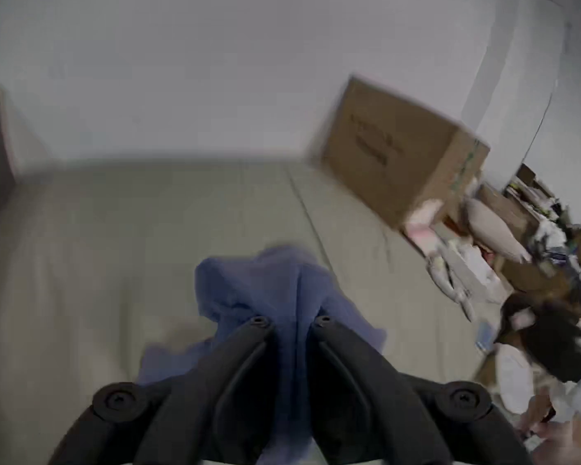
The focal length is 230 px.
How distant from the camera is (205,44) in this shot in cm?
60.2

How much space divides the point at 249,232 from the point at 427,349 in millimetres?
591

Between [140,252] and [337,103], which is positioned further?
[337,103]

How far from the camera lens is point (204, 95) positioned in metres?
0.74

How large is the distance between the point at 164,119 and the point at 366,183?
89.2 cm

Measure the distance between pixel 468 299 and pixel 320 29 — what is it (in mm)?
1208

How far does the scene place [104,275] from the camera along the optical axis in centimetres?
39.8

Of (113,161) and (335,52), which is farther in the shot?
(335,52)

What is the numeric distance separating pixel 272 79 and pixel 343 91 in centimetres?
38.5

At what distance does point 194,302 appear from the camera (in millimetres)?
440

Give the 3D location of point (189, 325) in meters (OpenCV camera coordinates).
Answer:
(-0.193, 0.182, 0.401)

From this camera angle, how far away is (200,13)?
0.51 metres

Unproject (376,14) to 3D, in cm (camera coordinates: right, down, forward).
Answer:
(40.7, -100.1, 71.1)

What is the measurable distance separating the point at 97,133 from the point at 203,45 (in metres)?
0.51

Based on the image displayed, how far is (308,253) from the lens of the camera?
2.113ft

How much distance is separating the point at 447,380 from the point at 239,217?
2.473 feet

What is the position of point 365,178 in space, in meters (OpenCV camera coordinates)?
(0.340, -0.238, 1.000)

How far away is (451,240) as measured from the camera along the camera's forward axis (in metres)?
0.96

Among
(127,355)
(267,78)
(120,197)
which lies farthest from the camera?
(267,78)

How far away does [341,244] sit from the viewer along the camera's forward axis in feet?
2.37

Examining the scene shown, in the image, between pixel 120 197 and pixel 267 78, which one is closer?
pixel 120 197

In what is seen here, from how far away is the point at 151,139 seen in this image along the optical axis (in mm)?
760

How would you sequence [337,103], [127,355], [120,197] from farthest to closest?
[337,103] > [120,197] > [127,355]
